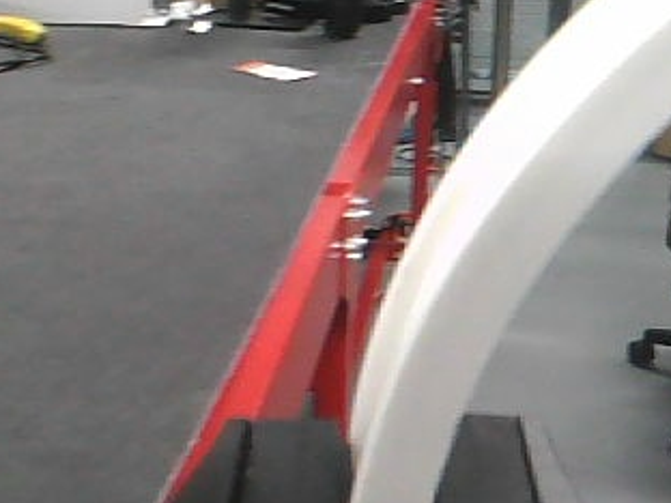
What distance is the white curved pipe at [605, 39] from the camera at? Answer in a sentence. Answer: The white curved pipe at [605, 39] has a depth from the camera of 8.5 cm.
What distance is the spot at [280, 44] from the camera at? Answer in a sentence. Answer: The spot at [280, 44] has a depth from the camera of 191.7 cm.
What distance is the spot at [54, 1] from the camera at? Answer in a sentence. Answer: The spot at [54, 1] has a depth from the camera of 204.5 cm.
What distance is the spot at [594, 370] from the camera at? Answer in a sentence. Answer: The spot at [594, 370] has a depth from the camera of 238.3 cm.
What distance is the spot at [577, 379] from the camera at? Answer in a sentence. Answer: The spot at [577, 379] has a depth from the camera of 234.3 cm.
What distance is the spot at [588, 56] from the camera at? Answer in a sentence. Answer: The spot at [588, 56] has a depth from the camera of 8.5 cm.
